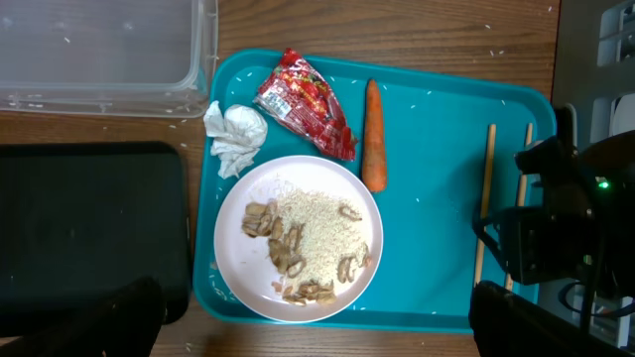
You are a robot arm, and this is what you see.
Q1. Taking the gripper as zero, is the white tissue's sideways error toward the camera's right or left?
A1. left

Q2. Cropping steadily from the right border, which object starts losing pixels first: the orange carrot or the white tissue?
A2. the orange carrot

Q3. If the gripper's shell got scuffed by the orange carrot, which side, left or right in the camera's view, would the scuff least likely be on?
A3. left

